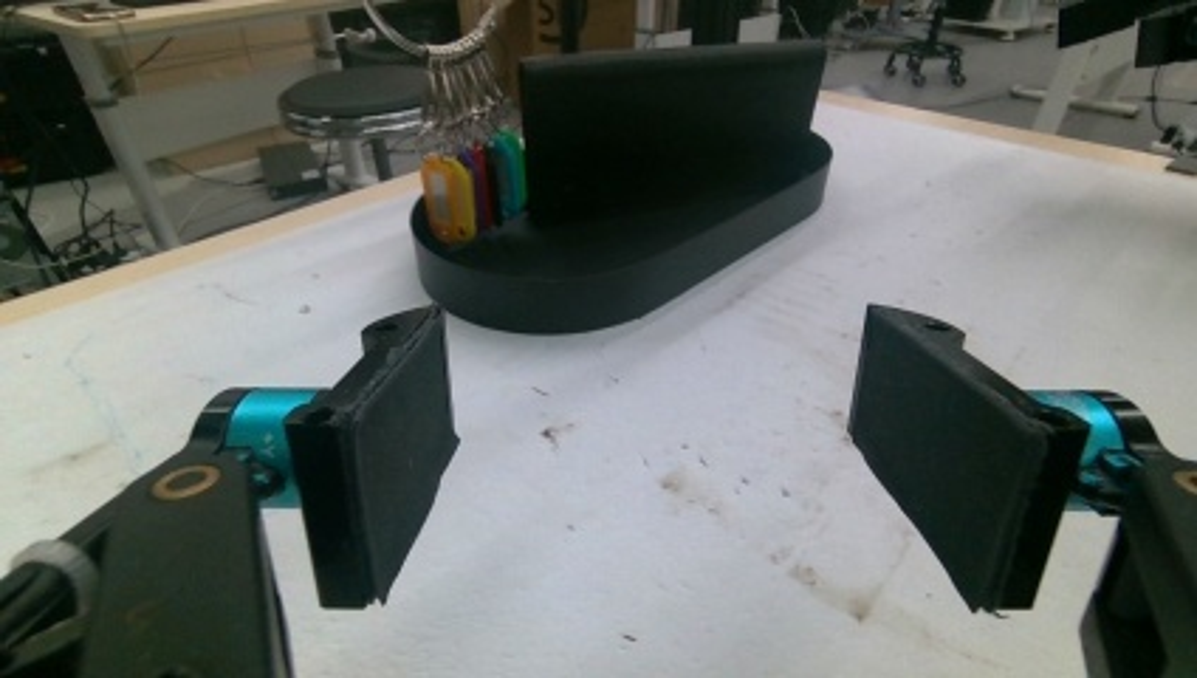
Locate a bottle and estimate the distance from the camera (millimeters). No bottle in this image
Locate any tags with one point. 472,182
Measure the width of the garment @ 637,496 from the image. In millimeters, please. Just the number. No garment in view
